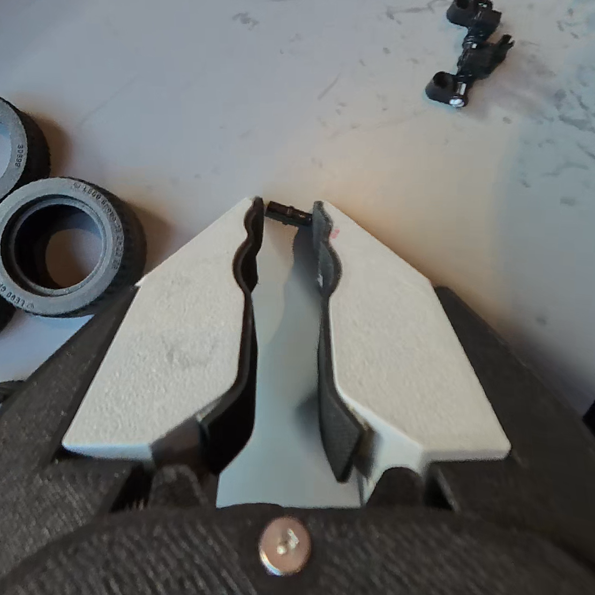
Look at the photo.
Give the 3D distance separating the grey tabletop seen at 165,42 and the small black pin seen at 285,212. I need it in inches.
Estimated: 3.1 inches.
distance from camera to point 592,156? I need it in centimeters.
I'd estimate 15.8 centimeters.
